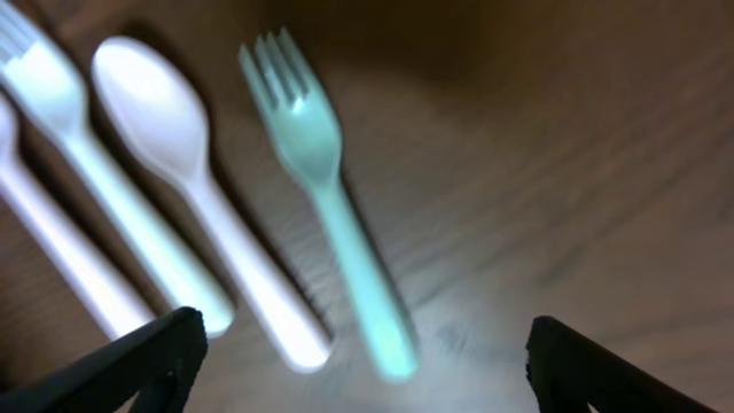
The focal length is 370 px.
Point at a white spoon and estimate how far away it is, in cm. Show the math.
Position in the image: (151, 102)
Edge pixels: (107, 39), (323, 362)
Size in pixels = √((323 - 107)² + (362 - 39)²) = 389 px
Physical size ≈ 16.6 cm
Depth = focal length × physical size / size in pixels = 370 × 16.6 / 389 = 15.8 cm
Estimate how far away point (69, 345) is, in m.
0.186
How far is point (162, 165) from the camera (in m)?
0.153
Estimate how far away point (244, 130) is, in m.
0.151
